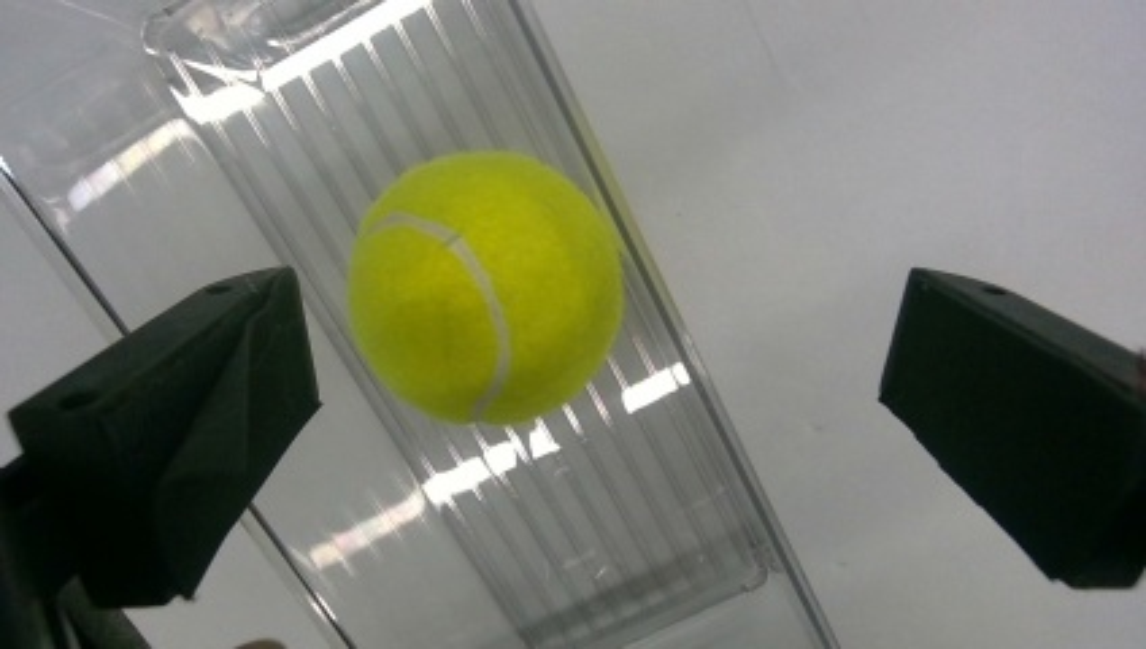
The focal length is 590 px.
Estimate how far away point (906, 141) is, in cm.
17.8
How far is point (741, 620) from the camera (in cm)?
21.6
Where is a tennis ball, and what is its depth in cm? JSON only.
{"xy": [487, 298], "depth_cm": 12.0}
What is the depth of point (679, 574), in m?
0.21
